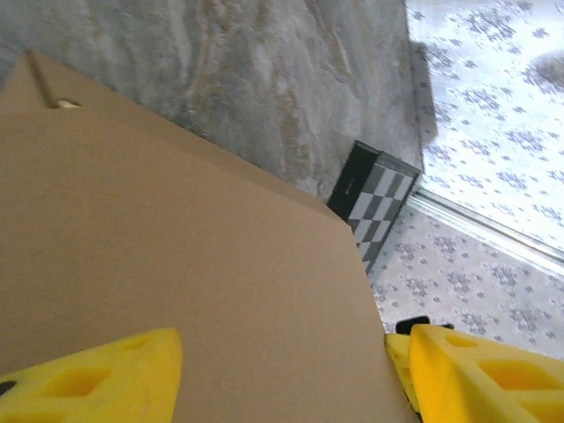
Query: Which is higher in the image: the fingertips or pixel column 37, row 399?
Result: the fingertips
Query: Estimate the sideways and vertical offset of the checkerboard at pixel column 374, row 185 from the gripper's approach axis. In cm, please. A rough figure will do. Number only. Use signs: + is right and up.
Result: [+12, -10]
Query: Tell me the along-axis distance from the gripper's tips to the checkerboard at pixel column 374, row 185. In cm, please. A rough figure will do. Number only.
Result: 38
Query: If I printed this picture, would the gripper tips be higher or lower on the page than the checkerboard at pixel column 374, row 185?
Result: lower
